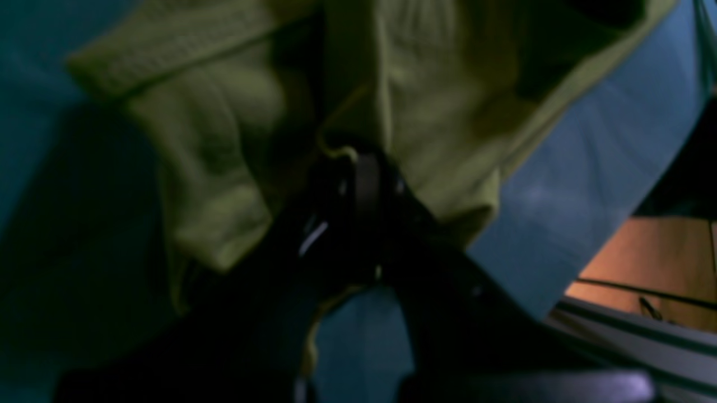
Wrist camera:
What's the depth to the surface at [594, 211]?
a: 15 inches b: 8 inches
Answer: b: 8 inches
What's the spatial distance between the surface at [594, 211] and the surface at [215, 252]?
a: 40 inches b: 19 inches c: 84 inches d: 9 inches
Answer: d: 9 inches
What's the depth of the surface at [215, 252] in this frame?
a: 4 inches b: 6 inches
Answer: a: 4 inches
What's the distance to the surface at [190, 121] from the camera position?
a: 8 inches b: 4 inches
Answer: b: 4 inches
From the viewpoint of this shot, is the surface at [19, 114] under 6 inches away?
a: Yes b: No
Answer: a: Yes
